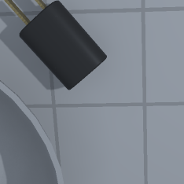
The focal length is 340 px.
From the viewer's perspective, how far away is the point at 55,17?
0.18 meters

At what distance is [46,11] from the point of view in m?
0.18

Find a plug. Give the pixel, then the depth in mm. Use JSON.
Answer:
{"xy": [59, 41], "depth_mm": 183}

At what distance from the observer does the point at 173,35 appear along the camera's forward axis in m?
0.19

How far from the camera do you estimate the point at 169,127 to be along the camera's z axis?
0.21 m
